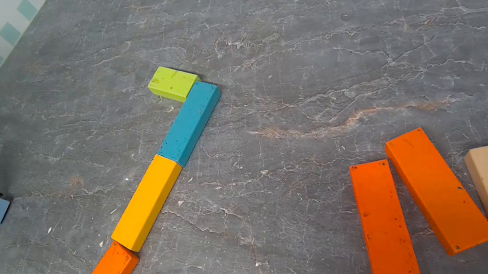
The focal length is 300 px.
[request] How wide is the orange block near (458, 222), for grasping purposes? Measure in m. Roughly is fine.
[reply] 0.03 m.
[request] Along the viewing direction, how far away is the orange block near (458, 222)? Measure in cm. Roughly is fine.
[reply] 21 cm.
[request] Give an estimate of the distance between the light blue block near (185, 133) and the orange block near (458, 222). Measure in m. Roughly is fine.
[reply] 0.25 m.
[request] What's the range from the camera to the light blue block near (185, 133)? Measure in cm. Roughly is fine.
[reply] 32 cm.
